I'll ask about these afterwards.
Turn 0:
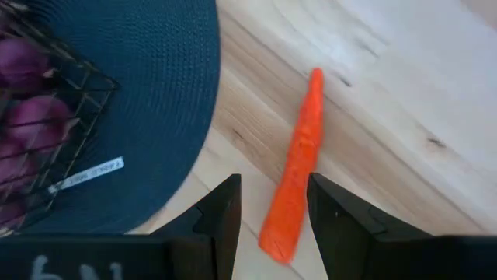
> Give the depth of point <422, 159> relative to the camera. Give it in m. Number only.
0.176
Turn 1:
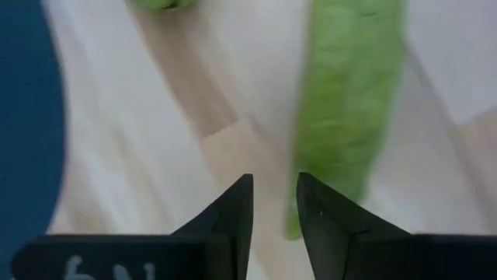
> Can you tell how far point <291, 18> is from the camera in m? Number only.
0.141
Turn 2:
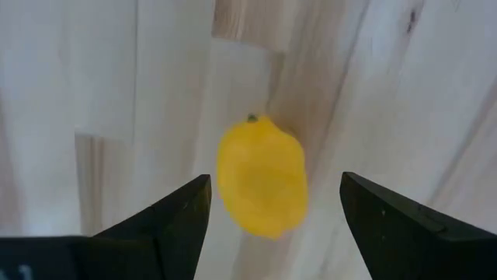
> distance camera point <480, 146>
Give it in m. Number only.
0.148
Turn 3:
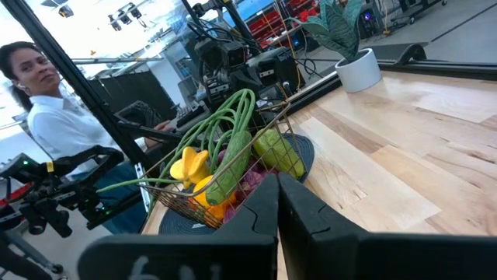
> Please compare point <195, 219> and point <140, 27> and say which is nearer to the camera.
point <195, 219>
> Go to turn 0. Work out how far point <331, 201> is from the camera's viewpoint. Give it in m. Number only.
0.078
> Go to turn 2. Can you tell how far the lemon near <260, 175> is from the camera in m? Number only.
0.125
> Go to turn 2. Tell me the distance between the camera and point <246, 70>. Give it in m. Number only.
0.148
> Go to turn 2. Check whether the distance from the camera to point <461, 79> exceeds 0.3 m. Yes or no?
No.
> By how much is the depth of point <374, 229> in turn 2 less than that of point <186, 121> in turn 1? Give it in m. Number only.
0.084
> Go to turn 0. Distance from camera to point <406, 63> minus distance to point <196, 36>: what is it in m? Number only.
-0.031
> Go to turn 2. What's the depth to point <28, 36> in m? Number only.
0.157
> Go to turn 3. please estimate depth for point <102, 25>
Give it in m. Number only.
3.960
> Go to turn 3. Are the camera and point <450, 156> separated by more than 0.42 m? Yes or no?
No.
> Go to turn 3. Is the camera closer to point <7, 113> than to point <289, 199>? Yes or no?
No.
